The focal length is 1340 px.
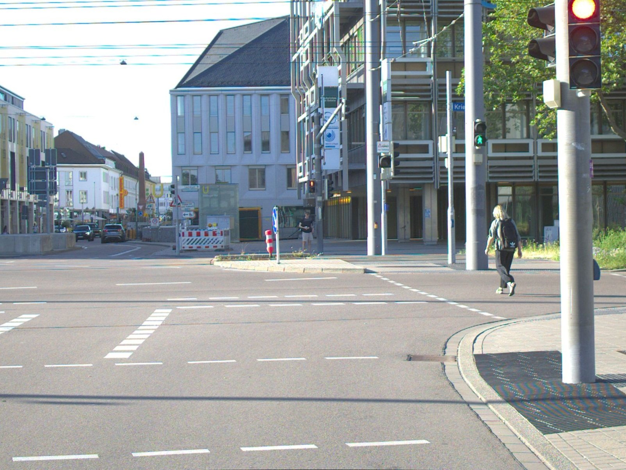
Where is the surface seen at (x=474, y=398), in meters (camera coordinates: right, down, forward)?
(1.33, 1.33, 11.01)

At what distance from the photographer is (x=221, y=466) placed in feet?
26.2

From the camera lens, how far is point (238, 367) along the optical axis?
1287 centimetres

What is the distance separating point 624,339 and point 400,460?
735cm

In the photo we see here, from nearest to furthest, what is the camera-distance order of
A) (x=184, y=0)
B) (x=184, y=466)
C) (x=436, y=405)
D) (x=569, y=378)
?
(x=184, y=466)
(x=436, y=405)
(x=569, y=378)
(x=184, y=0)

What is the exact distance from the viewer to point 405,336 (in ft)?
52.2

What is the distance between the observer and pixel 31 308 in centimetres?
2032

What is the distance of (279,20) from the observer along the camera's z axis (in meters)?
37.4

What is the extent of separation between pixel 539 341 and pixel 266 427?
6342 mm

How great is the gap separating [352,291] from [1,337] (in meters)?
9.12

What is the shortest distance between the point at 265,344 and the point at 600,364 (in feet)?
12.7

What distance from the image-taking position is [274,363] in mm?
13207

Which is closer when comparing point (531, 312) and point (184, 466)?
point (184, 466)

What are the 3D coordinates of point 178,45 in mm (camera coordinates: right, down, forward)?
(-3434, -4789, 34106)

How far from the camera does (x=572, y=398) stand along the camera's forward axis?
10676 millimetres

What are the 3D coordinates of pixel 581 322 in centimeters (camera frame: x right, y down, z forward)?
(353, 114, 1762)

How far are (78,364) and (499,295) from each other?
1116cm

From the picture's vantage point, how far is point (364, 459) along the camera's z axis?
8187 mm

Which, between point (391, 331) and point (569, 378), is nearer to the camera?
point (569, 378)

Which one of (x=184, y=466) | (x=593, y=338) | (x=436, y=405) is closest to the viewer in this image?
(x=184, y=466)

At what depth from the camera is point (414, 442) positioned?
8.90m

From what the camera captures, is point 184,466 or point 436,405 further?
point 436,405

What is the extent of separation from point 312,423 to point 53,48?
25.6m
